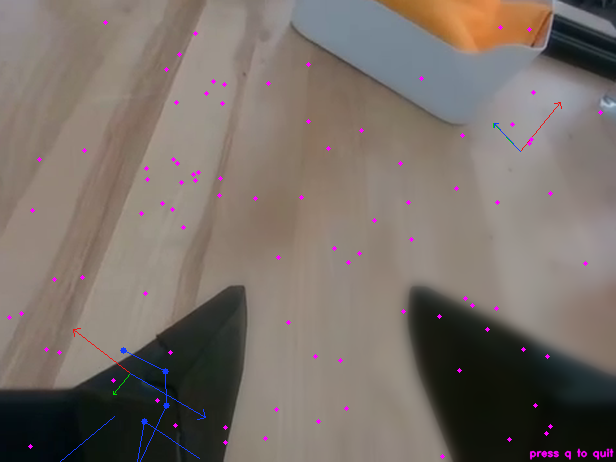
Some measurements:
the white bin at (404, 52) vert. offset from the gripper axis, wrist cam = Up 6.9 cm
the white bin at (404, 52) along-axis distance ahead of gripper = 26.5 cm
